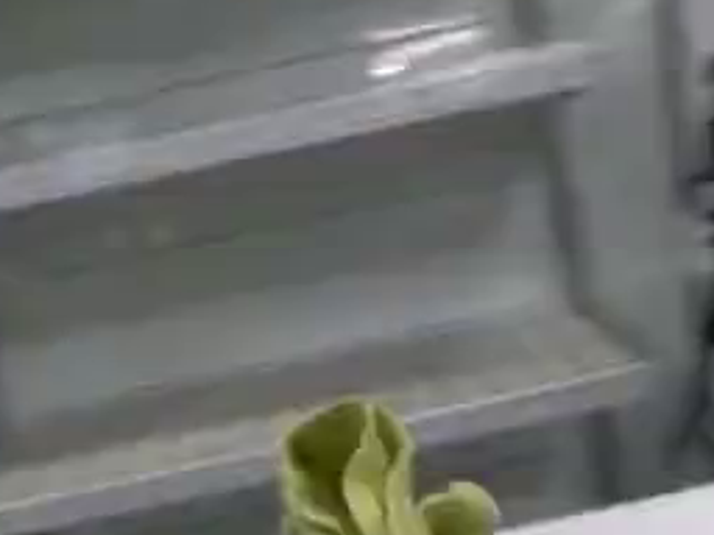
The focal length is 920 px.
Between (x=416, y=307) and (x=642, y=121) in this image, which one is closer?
(x=642, y=121)

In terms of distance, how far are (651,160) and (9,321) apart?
3.063 ft

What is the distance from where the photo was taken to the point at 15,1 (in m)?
1.343

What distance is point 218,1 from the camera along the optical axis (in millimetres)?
1368

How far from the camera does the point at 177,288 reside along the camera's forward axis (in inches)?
54.42

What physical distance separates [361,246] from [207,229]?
0.228 meters

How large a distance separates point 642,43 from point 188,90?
2.214 ft

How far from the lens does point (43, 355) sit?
54.37 inches

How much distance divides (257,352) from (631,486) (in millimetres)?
616

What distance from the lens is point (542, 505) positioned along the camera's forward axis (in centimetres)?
141.8

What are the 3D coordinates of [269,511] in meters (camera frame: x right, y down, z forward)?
(-0.136, 0.379, 1.398)

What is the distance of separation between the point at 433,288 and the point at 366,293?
0.102 metres

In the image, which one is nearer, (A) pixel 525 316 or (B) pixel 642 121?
(B) pixel 642 121

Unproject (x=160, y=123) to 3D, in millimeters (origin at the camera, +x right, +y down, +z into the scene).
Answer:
(-287, -206, 1377)

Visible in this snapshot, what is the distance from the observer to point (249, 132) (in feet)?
3.315

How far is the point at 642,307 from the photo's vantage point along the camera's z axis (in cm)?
108.6

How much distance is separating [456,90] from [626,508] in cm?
57.4

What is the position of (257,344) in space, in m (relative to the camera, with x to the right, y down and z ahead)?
(-0.150, 0.119, 1.398)

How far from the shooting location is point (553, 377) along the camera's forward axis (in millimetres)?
1109

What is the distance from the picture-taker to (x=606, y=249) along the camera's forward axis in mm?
1185
